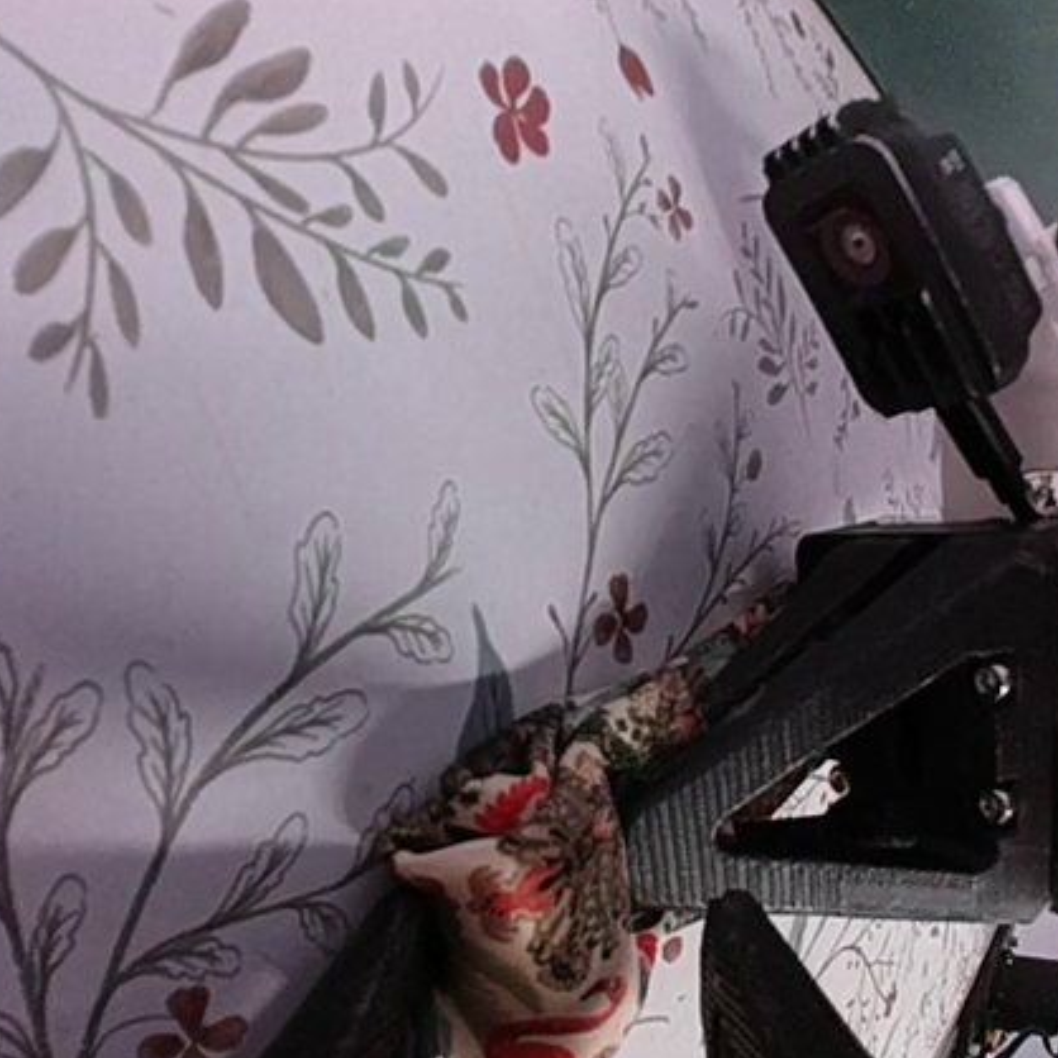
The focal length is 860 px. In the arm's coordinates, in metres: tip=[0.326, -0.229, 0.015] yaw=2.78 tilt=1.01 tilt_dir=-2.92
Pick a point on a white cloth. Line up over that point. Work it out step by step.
White cloth: pixel (140, 527)
Where the gripper would land: (564, 927)
Offset right in the image ≈ -0.043 m
Offset up in the image ≈ 0.048 m
Image right, in the arm's axes = (cos(yaw), sin(yaw)) = (cos(2.78), sin(2.78)) = (-0.935, 0.354)
Image up, in the arm's axes = (-sin(yaw), cos(yaw)) = (-0.354, -0.935)
Move = offset right × image right + offset up × image up = -0.043 × (-0.935, 0.354) + 0.048 × (-0.354, -0.935) = (0.023, -0.060) m
Target = tip + move = (0.326, -0.229) + (0.023, -0.060) = (0.349, -0.289) m
Distance to move = √(0.023² + (-0.060)²) = 0.064 m
Lined up before the move (within 0.02 m)? 0.064 ≥ 0.02, so no
